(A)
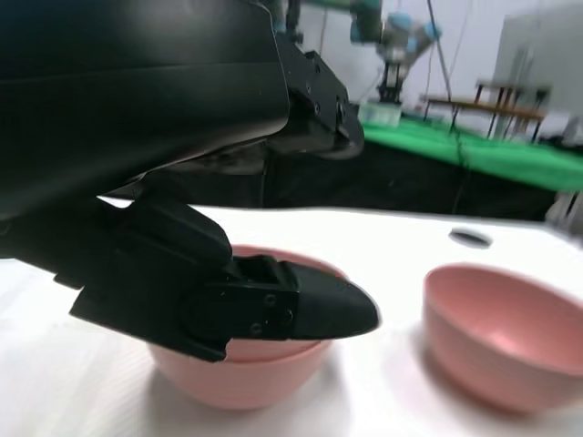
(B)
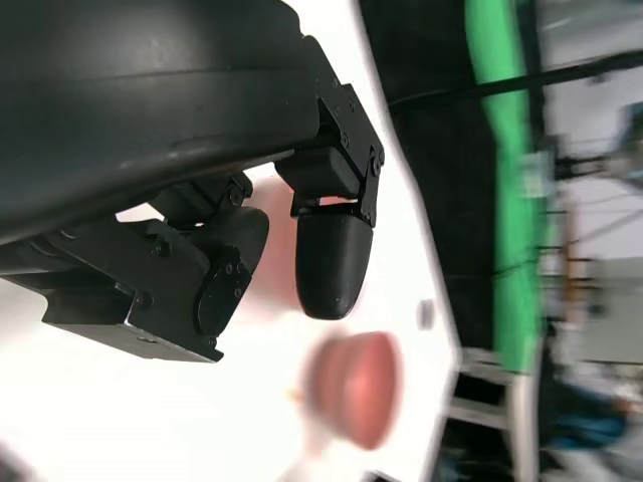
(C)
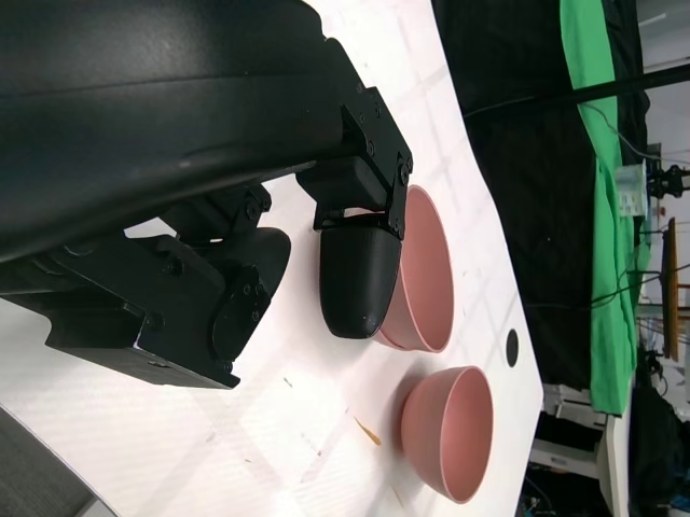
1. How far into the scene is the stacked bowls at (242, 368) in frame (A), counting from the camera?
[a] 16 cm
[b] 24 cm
a
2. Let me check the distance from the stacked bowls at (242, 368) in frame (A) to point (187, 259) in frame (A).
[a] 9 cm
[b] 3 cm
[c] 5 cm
a
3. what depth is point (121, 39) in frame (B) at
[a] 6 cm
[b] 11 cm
a
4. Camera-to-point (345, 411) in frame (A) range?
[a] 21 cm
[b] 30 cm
a
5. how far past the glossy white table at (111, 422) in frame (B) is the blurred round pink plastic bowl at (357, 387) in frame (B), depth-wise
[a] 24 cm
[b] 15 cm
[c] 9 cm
b
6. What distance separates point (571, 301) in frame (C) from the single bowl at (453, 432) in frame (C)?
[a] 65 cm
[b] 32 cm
a
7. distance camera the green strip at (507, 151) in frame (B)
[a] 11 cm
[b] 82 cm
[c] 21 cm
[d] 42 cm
b
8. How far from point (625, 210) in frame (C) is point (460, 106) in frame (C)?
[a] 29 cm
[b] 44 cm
b
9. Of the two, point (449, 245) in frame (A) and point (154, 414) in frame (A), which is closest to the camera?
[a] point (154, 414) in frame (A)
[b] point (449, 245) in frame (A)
a
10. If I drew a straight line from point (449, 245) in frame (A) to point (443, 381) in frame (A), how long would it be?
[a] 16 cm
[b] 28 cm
b
